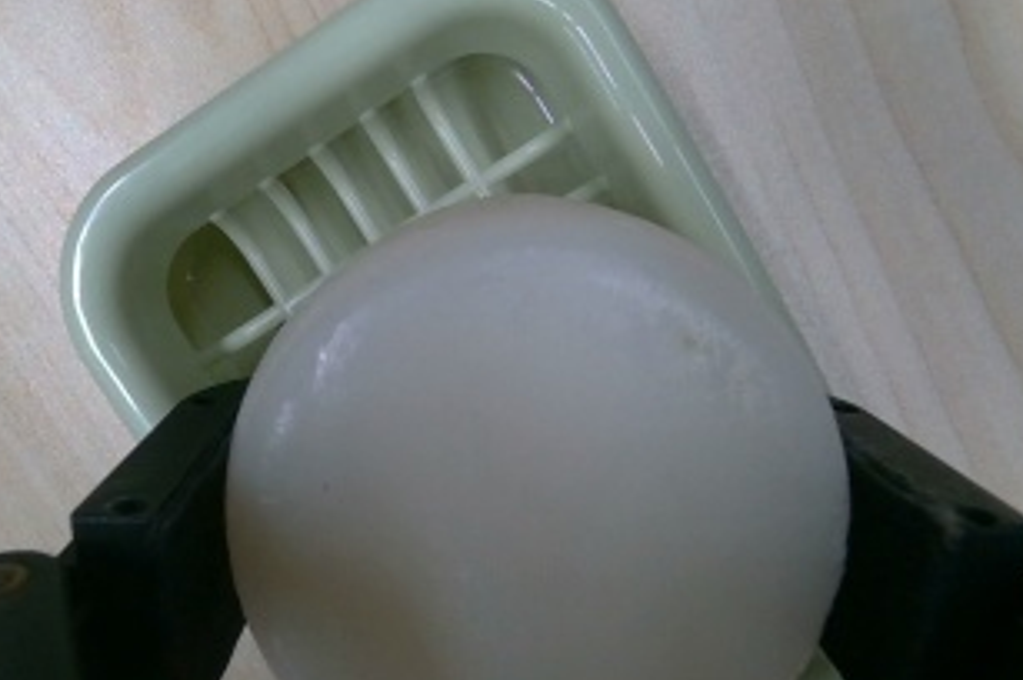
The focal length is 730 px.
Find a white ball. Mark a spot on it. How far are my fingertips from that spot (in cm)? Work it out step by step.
Where the fingertips would meet: at (495, 411), depth ≈ 11.2 cm
White ball: at (541, 475), depth ≈ 6.9 cm
Forward = object depth - fingertip depth = 6.9 - 11.2 = -4.3 cm
Right of the fingertips ≈ 0.1 cm
Down from the fingertips ≈ 0.4 cm
Total distance = √(forward² + right² + down²) = √((-4.3)² + 0.1² + 0.4²) = 4.3 cm
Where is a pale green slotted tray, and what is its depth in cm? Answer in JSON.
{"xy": [471, 91], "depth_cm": 11.1}
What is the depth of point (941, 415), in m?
0.129
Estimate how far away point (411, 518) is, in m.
0.071
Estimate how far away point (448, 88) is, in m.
0.109
